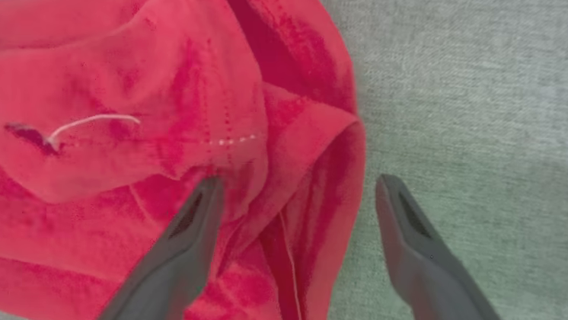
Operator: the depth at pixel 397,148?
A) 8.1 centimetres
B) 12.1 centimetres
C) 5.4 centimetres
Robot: B) 12.1 centimetres
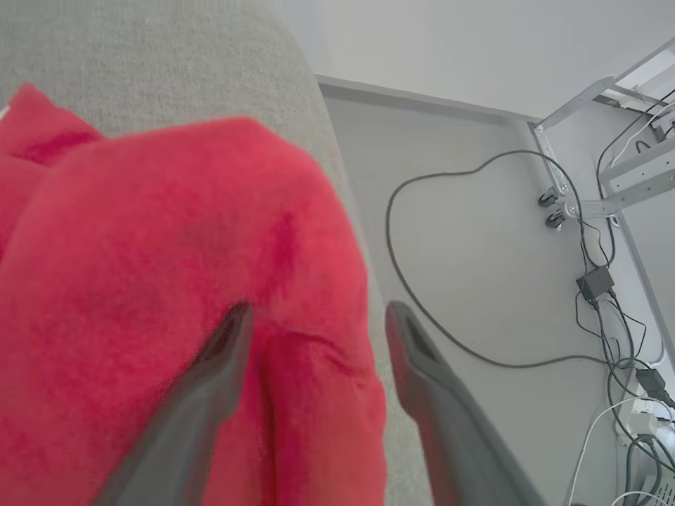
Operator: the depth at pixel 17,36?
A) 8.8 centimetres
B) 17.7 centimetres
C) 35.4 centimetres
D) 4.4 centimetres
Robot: B) 17.7 centimetres
